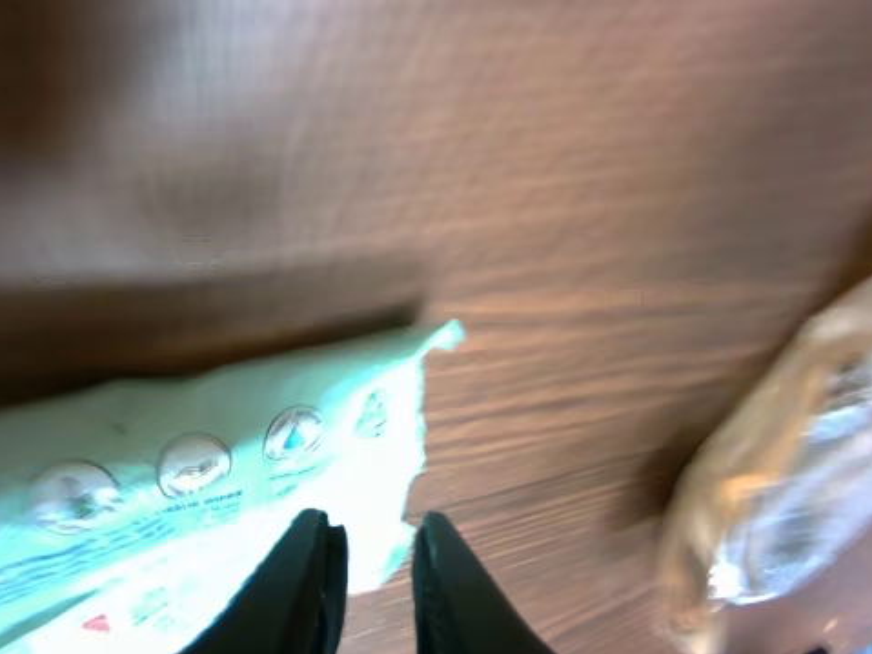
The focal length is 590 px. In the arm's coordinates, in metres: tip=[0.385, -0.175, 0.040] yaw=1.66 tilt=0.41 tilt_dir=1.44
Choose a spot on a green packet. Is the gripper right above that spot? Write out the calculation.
Green packet: at (53, 527)
Going straight down, the gripper lands at: (299, 404)
Gap right in the picture ~ -0.050 m
Gap up in the picture ~ -0.011 m
Picture right, in the arm's axes = (cos(yaw), sin(yaw)) = (cos(1.66), sin(1.66)) = (-0.089, 0.996)
Picture up, in the arm's axes = (-sin(yaw), cos(yaw)) = (-0.996, -0.089)
Move = gap right * picture right + gap up * picture up = -0.050 * (-0.089, 0.996) + (-0.011) * (-0.996, -0.089) = (0.015, -0.049) m
New position = tip + move = (0.385, -0.175) + (0.015, -0.049) = (0.400, -0.224) m
Length of the move = sqrt(0.015**2 + (-0.049)**2) = 0.051 m
Lined up (within 0.02 m)? 0.051 >= 0.02, so no
